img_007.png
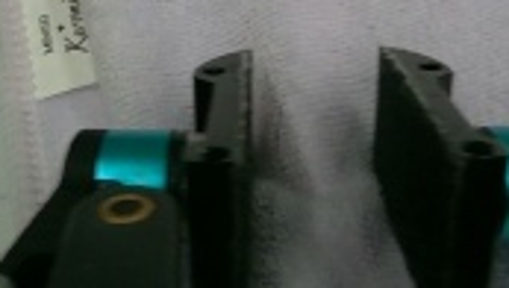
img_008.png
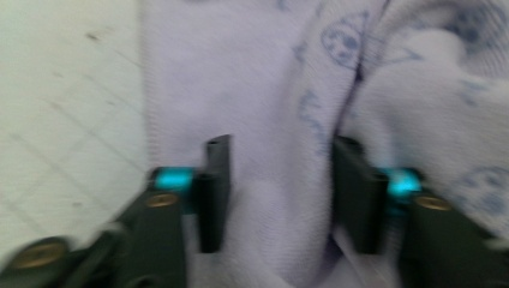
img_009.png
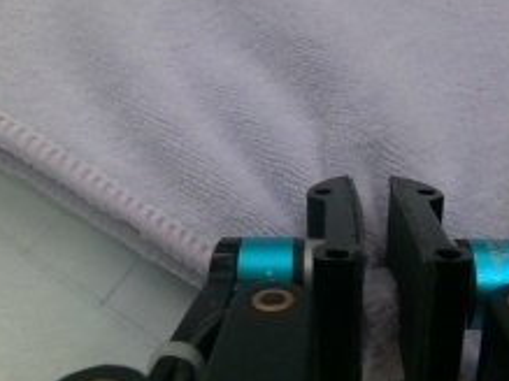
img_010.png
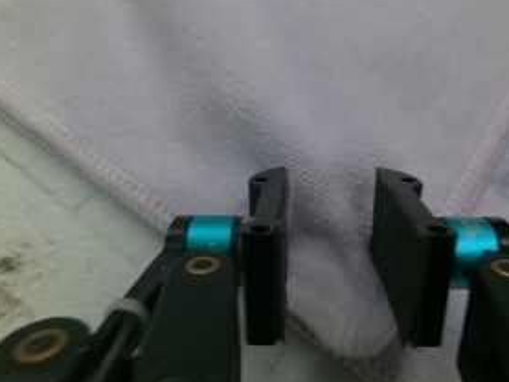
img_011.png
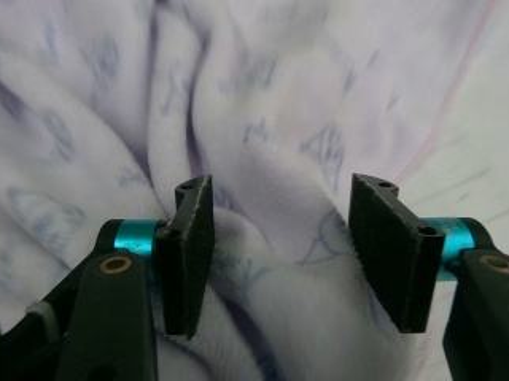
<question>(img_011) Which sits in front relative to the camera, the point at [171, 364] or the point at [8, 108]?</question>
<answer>The point at [171, 364].</answer>
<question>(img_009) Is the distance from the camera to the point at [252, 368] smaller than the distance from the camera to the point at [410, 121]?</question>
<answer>Yes.</answer>
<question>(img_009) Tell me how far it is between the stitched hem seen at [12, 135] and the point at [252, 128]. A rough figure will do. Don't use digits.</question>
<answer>Five centimetres.</answer>
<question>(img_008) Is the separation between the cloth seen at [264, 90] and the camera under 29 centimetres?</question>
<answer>Yes.</answer>
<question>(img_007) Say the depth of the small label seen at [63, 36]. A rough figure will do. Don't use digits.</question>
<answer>Thirteen centimetres.</answer>
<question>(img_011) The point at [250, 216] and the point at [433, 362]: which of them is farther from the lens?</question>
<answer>The point at [250, 216].</answer>
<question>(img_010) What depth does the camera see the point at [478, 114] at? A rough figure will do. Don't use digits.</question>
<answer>Twelve centimetres.</answer>
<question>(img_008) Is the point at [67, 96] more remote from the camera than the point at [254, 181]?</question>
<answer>Yes.</answer>
